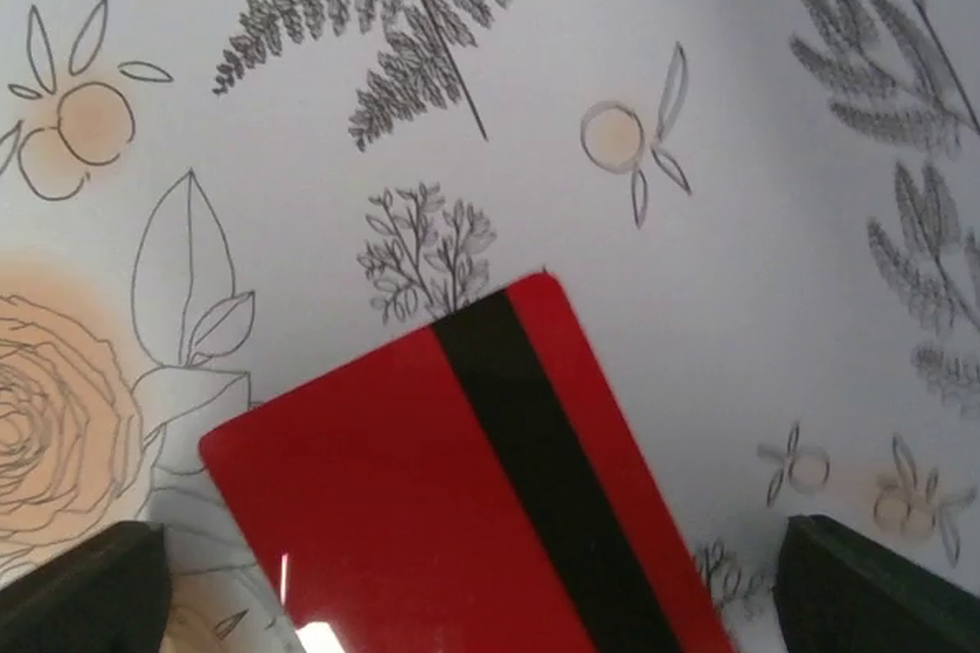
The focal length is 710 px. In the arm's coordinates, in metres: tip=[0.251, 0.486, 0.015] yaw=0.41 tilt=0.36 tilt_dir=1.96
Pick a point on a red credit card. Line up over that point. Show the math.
Red credit card: pixel (438, 488)
Going straight down, the gripper lands at: (477, 552)
Offset right in the image ≈ -0.005 m
Offset up in the image ≈ 0.010 m
Image right, in the arm's axes = (cos(yaw), sin(yaw)) = (cos(0.41), sin(0.41)) = (0.917, 0.399)
Image up, in the arm's axes = (-sin(yaw), cos(yaw)) = (-0.399, 0.917)
Move = offset right · image right + offset up · image up = -0.005 · (0.917, 0.399) + 0.010 · (-0.399, 0.917) = (-0.009, 0.007) m
Target = tip + move = (0.251, 0.486) + (-0.009, 0.007) = (0.242, 0.493) m
Distance to move = √((-0.009)² + 0.007²) = 0.011 m
Lined up before moving (within 0.02 m)? 0.011 < 0.02, so yes
